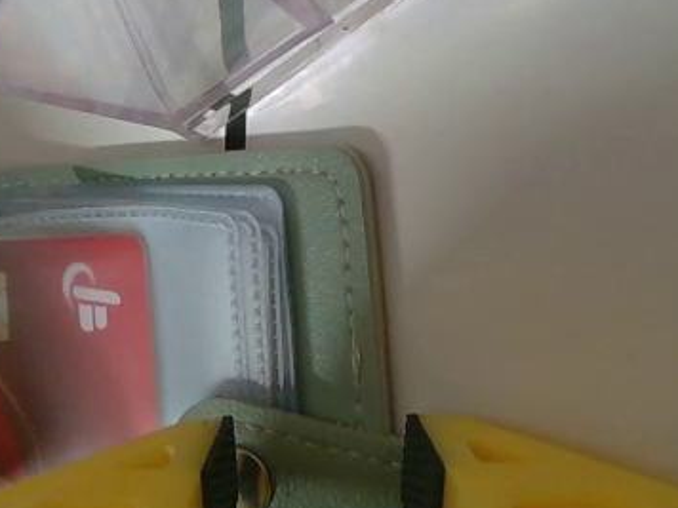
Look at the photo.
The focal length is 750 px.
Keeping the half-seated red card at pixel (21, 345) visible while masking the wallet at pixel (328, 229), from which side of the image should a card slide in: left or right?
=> right
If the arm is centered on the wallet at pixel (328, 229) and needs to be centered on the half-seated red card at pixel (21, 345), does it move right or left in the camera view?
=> left
